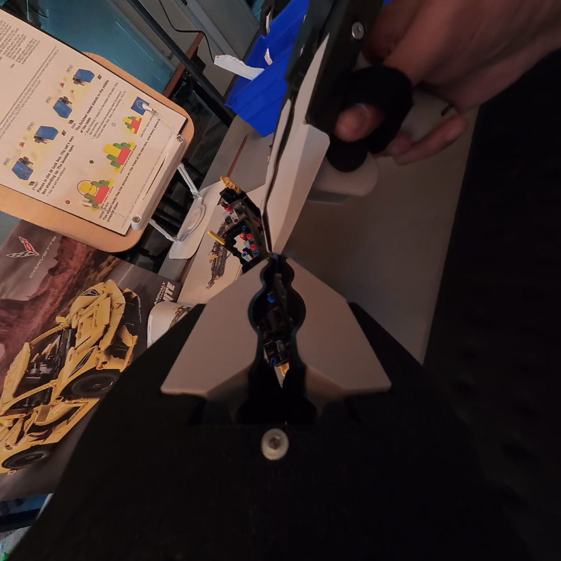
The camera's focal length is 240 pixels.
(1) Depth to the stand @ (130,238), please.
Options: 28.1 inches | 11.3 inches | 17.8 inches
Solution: 17.8 inches
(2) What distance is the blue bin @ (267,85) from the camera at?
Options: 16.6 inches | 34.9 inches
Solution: 16.6 inches
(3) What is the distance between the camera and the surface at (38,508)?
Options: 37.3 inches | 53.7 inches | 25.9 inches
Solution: 53.7 inches
